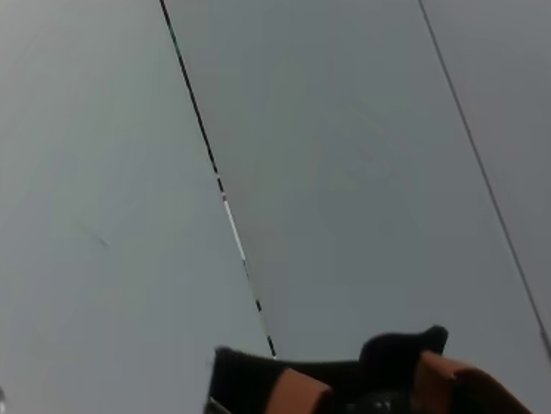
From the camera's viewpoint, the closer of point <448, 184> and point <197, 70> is point <448, 184>.
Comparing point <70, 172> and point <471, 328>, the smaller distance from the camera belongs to point <471, 328>.
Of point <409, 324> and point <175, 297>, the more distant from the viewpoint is point <175, 297>.
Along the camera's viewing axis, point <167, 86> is 40.3 inches out.
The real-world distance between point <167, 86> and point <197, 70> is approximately 1.7 inches.
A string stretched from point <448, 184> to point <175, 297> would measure 14.1 inches.
